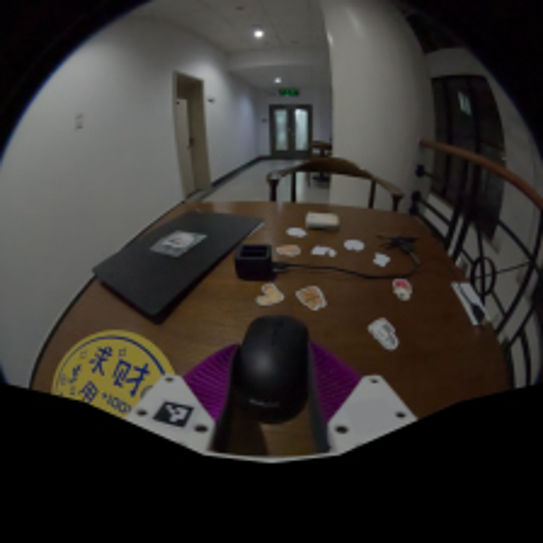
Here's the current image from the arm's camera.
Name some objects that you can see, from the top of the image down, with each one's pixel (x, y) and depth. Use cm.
wooden chair: [333, 166], 107.0 cm
paper sticker: [355, 246], 37.3 cm
paper sticker: [292, 250], 36.1 cm
paper sticker: [381, 260], 33.2 cm
black battery charger: [253, 263], 28.6 cm
black laptop: [153, 272], 29.7 cm
paper sticker: [403, 289], 27.0 cm
paper sticker: [272, 294], 27.5 cm
paper sticker: [313, 299], 26.5 cm
paper sticker: [381, 330], 21.7 cm

